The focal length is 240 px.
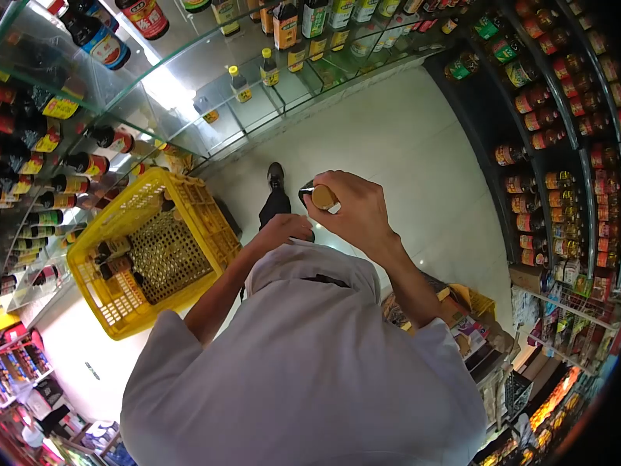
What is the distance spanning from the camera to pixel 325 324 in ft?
0.956

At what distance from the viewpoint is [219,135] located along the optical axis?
1.088 metres

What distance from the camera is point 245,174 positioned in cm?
141.0

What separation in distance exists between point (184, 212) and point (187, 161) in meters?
0.622

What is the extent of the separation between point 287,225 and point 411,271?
267mm

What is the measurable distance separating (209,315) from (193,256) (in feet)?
1.802

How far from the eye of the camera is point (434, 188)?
4.607 ft

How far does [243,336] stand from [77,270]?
79.5 centimetres

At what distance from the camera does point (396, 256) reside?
0.317 metres

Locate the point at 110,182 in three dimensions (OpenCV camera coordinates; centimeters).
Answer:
(-76.5, -17.6, 66.2)

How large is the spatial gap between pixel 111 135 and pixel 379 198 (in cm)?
68.1

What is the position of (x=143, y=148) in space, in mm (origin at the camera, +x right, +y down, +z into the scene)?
(-621, -306, 690)

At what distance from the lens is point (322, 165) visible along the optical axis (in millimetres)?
1459

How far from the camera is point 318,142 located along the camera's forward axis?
1.435 meters

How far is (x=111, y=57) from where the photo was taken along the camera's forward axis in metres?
0.223

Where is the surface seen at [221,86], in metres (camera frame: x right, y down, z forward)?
(-0.383, -0.650, 0.859)

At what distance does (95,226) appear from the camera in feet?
1.754

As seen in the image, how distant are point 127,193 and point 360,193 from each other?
64.2cm
